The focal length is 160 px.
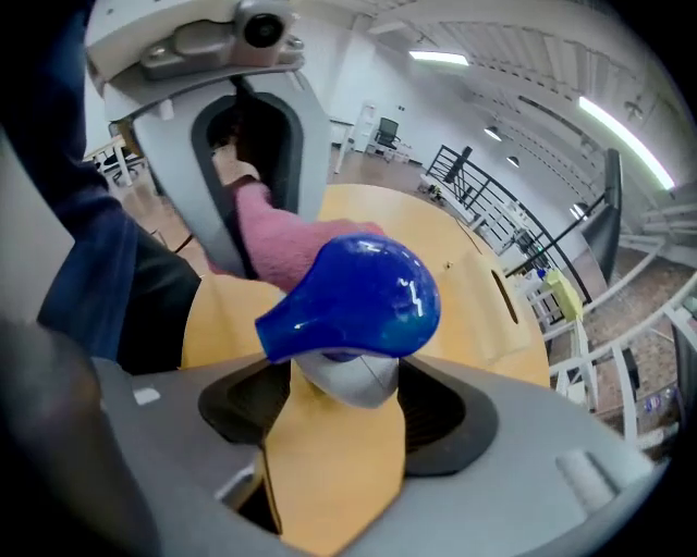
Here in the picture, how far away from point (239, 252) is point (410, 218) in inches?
19.85

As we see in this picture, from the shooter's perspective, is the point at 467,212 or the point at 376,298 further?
the point at 467,212

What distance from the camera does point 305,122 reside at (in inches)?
3.19

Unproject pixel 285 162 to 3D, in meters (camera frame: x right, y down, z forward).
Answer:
(-0.036, -0.067, 0.085)

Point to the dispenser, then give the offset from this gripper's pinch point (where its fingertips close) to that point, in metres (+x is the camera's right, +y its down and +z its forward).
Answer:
[376, 296], offset (0.018, -0.044, -0.047)

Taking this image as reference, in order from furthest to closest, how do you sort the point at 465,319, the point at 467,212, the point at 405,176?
the point at 405,176
the point at 467,212
the point at 465,319

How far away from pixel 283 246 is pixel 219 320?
0.199 metres

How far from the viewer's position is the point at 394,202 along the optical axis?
52.0 centimetres

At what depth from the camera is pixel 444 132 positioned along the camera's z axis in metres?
2.973

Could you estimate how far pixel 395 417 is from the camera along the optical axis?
17.2 centimetres

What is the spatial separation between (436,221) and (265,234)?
606 mm

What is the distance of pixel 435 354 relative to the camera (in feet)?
0.785

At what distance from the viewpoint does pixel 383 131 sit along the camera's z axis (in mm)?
2855

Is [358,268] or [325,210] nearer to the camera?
[358,268]

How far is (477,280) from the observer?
0.293 metres

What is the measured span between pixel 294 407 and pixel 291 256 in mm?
188

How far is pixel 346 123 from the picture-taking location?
5.561 feet

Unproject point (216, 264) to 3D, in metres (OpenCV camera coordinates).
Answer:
(-0.075, -0.005, 0.081)
